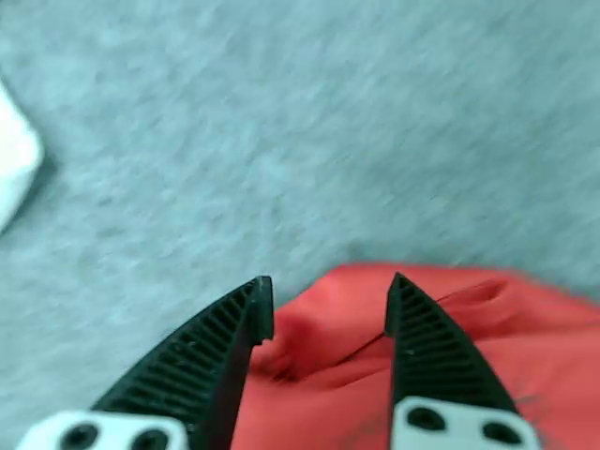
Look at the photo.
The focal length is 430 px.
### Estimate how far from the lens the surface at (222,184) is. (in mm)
198

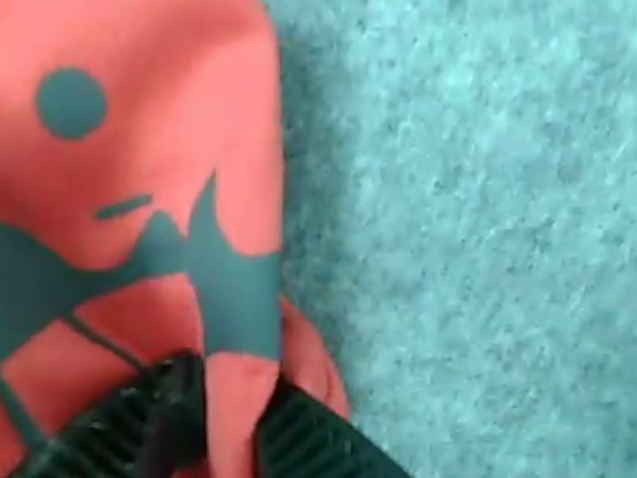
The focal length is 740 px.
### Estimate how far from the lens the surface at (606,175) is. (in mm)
128

